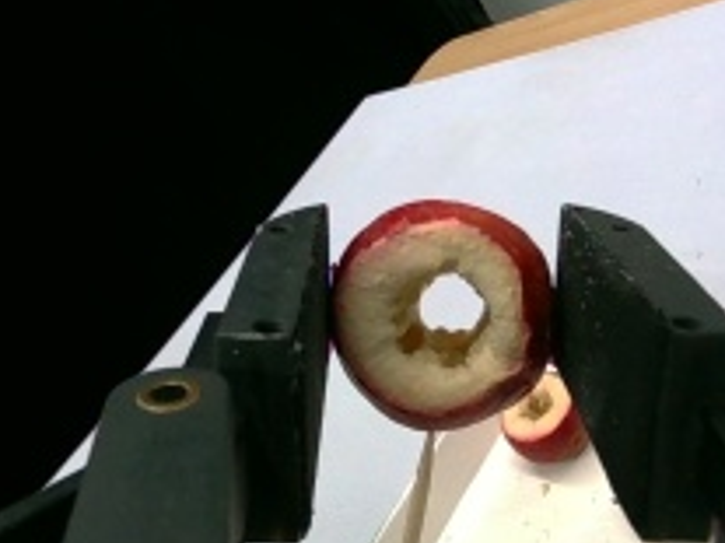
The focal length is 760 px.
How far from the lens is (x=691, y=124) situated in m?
0.324

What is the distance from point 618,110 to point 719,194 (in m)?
0.101

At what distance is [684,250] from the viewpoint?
0.277 metres

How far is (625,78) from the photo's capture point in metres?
0.389

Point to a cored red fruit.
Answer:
[443,313]

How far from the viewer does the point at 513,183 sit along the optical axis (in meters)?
0.391

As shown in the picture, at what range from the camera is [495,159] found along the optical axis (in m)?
0.420

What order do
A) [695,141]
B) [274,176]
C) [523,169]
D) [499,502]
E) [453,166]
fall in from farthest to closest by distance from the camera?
1. [274,176]
2. [453,166]
3. [523,169]
4. [695,141]
5. [499,502]

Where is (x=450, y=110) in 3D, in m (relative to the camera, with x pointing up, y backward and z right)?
(0.110, -0.511, 0.060)

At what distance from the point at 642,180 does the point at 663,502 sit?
272mm

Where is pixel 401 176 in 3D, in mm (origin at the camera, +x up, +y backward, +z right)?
(62, -491, 26)

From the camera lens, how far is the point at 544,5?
65.14 inches

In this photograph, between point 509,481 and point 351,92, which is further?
point 351,92

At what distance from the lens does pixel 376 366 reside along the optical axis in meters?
0.083

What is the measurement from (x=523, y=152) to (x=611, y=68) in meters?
0.067

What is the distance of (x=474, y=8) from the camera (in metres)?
1.622

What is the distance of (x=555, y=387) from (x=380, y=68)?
1.299 metres

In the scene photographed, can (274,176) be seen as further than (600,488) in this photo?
Yes
